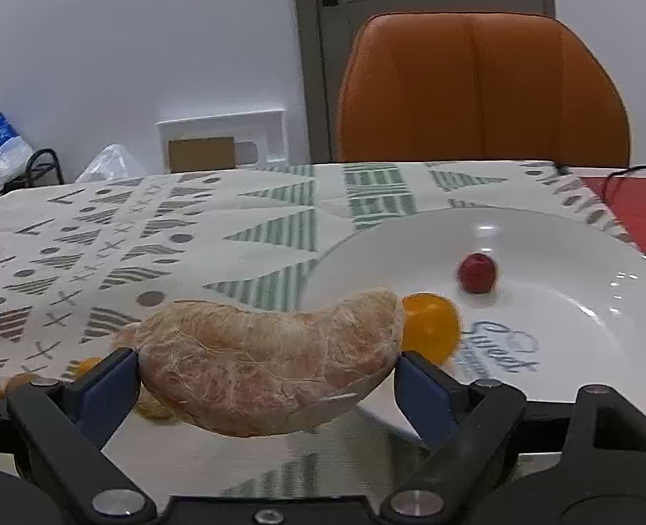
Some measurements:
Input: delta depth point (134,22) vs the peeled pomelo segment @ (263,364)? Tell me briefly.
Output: That's about 142.6 centimeters.
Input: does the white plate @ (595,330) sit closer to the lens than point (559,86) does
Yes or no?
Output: yes
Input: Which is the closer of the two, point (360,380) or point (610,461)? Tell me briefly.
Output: Closer: point (610,461)
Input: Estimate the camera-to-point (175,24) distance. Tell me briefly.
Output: I'd say 156.1 centimeters.
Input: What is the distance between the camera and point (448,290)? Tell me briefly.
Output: Maybe 30.6 centimeters.
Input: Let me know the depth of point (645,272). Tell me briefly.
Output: Looks like 25.0 centimeters.
